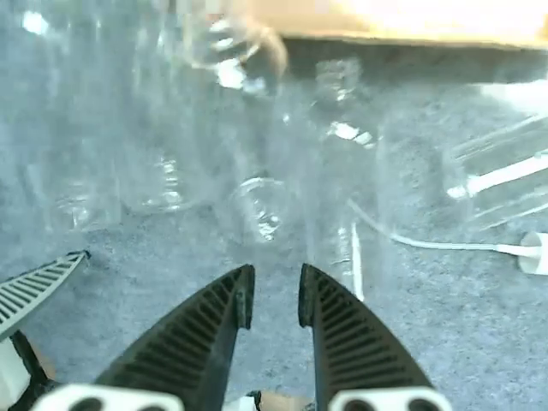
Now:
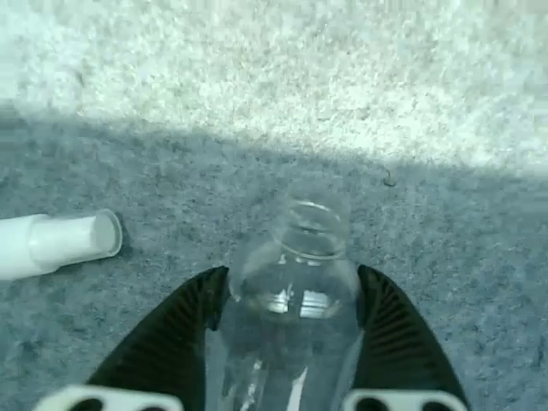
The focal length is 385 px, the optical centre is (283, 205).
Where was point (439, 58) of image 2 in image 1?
out of view
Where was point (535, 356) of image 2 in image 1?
out of view
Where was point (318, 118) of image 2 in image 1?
out of view
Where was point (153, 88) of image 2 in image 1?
out of view
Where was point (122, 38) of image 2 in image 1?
out of view
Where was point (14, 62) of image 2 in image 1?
out of view
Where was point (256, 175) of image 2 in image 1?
out of view
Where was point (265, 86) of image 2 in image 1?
out of view
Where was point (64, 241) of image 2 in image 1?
out of view
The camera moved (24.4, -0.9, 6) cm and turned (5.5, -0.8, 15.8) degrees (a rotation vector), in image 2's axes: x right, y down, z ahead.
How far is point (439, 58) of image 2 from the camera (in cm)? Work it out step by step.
In image 1: out of view, so can't triangulate
Depth ≈ 14.6 cm
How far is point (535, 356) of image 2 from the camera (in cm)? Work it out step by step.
In image 1: out of view, so can't triangulate
Depth ≈ 18.9 cm
